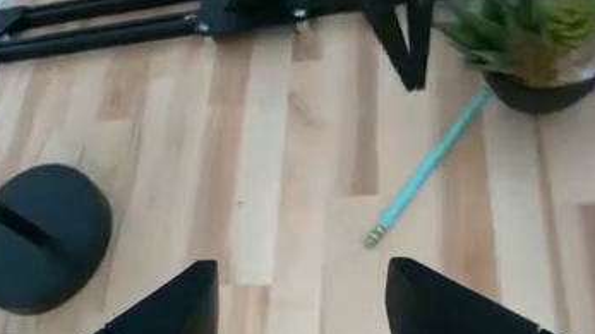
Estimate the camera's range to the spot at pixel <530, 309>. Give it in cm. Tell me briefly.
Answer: The depth is 40.6 centimetres.
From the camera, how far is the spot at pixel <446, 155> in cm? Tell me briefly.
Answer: Somewhere near 48.4 centimetres.
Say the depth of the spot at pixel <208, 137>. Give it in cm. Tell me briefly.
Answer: I'd estimate 55.3 centimetres.
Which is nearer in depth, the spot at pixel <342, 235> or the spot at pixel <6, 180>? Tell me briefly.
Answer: The spot at pixel <342, 235> is closer.
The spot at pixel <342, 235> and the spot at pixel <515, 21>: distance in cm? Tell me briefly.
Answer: I get 20.8 centimetres.
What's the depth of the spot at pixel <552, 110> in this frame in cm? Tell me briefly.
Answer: Depth: 46.8 centimetres.
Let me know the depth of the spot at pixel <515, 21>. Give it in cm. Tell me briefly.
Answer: Close to 41.3 centimetres.
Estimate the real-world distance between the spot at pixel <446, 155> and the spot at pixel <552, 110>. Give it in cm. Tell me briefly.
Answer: It's about 9.0 centimetres.
